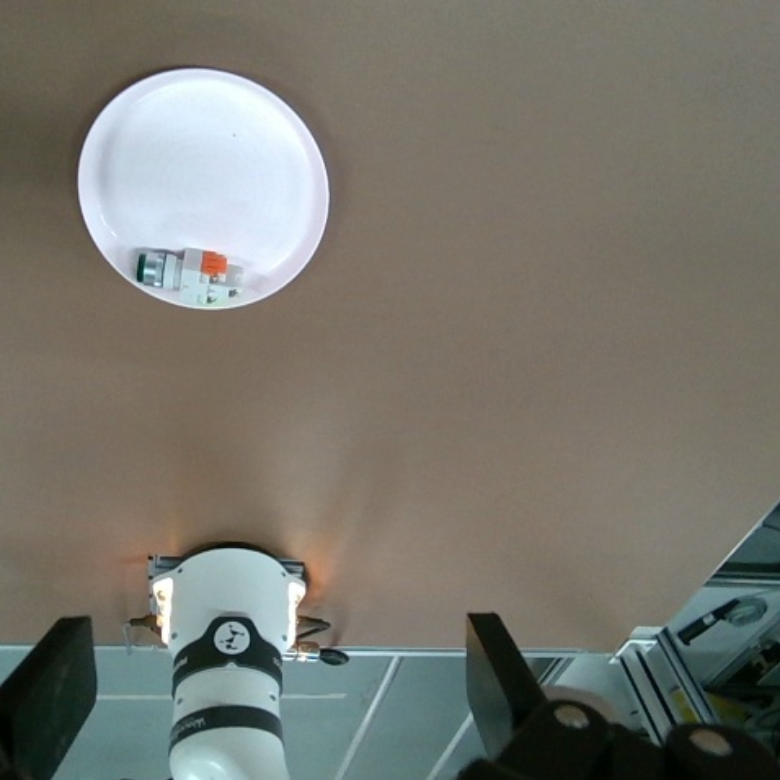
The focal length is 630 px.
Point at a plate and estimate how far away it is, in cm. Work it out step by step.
Location: (199, 162)
Endpoints: (79, 188), (327, 188)
Size in pixels = 327 − 79 = 248 px
Real size ≈ 18.3 cm
Depth = focal length × real size / size in pixels = 630 × 18.3 / 248 = 46.5 cm
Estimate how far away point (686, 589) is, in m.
0.901
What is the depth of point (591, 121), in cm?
47.7
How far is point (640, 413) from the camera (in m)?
0.673
